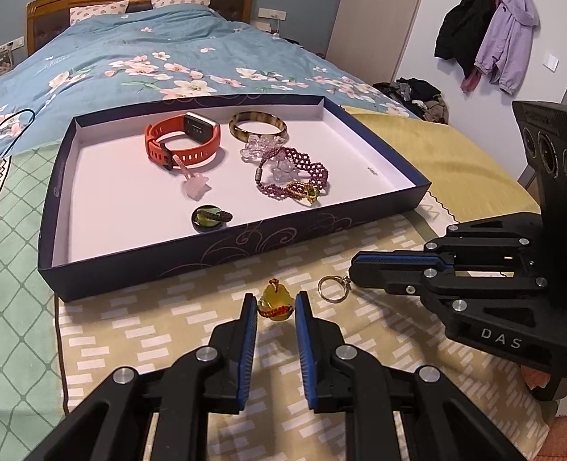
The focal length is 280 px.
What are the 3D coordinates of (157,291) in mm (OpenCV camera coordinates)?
(-70, 34, 140)

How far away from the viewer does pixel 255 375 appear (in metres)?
0.121

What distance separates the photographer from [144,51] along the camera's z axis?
660 millimetres

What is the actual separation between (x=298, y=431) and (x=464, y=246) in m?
0.133

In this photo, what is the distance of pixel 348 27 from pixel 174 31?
161.0 cm

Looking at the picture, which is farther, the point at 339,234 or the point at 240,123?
the point at 240,123

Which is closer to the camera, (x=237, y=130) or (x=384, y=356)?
(x=384, y=356)

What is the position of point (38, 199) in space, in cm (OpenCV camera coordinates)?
(-20.0, -2.5, 15.7)

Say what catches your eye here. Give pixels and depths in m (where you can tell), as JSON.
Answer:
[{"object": "small ring", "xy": [333, 289]}, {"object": "brown bangle", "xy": [257, 127]}, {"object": "orange watch", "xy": [182, 142], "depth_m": 0.240}, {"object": "pink pendant", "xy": [194, 187], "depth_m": 0.194}, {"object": "green stone", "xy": [206, 220], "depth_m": 0.171}, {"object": "blue floral duvet", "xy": [138, 64]}]

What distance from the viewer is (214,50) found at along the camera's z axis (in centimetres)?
91.7

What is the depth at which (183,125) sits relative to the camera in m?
0.241

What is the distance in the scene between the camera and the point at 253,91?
22.67 inches

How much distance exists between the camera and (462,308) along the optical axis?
9.4 centimetres

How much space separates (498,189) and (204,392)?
48.9cm

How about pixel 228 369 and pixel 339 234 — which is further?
pixel 339 234

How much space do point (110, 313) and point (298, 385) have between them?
0.349 feet

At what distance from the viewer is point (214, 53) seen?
0.879 meters

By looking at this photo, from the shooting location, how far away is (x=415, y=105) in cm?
140.3
